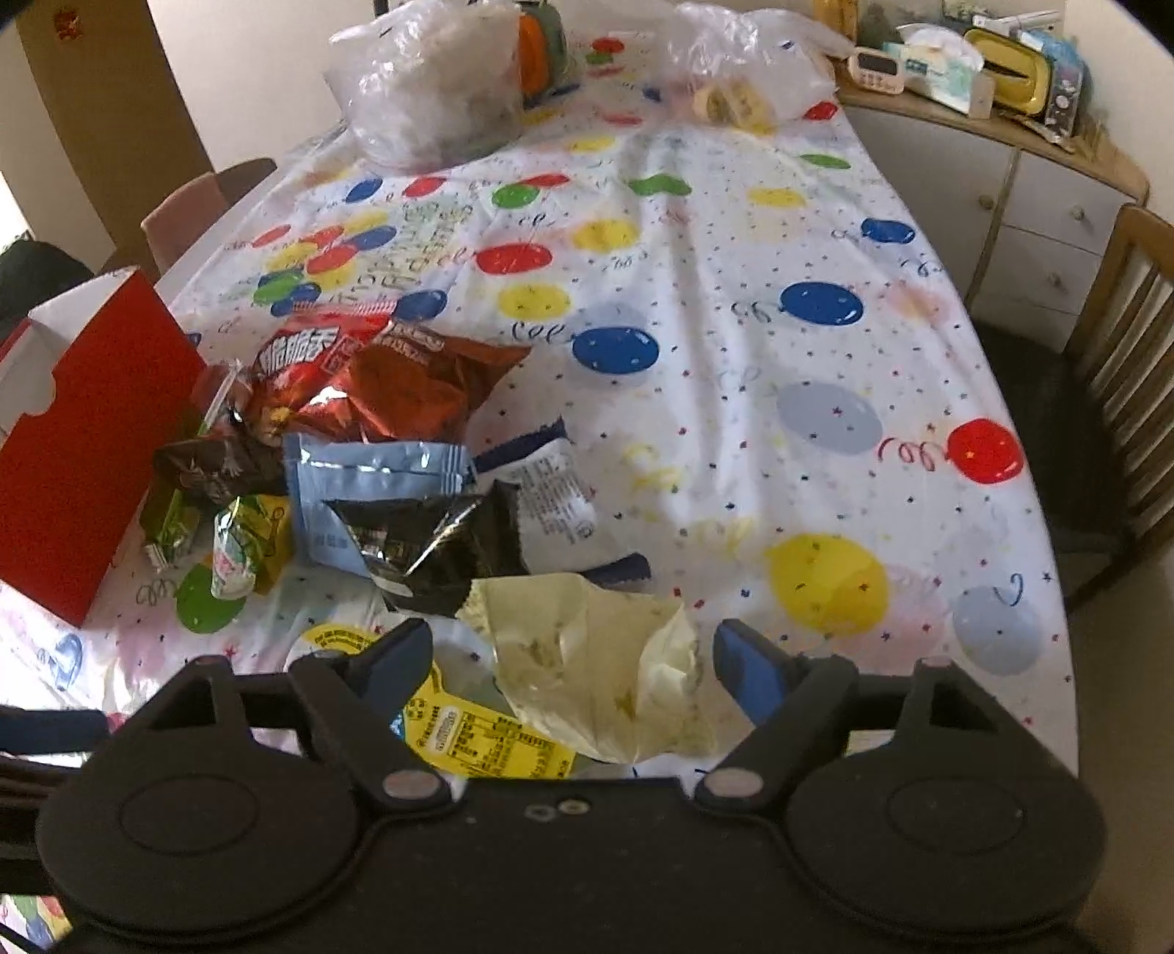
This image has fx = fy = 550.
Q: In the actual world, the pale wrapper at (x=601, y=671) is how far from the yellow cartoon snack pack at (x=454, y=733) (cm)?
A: 7.0 cm
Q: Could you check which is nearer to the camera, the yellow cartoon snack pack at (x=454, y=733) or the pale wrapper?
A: the pale wrapper
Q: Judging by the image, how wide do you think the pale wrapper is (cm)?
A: 4.8 cm
